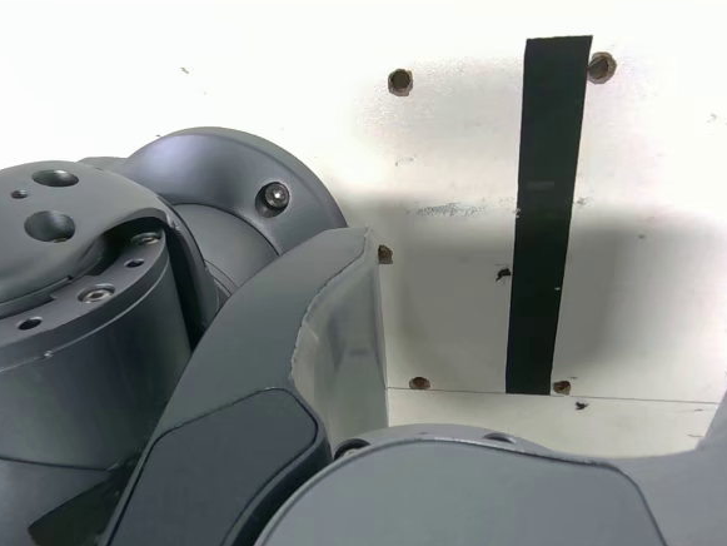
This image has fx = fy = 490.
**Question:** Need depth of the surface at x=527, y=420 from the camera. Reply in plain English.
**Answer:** Roughly 233 millimeters.

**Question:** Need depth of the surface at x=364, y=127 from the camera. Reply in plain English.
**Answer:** Roughly 176 millimeters.

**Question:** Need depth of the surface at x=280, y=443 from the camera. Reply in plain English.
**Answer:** Roughly 67 millimeters.

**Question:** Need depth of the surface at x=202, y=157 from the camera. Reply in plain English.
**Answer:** Roughly 182 millimeters.

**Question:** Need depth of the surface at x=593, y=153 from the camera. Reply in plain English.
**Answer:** Roughly 167 millimeters.

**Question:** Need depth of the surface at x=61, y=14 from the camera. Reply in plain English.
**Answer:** Roughly 174 millimeters.

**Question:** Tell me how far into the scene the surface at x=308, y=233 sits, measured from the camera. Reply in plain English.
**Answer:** The camera is 186 millimeters from the surface at x=308, y=233.

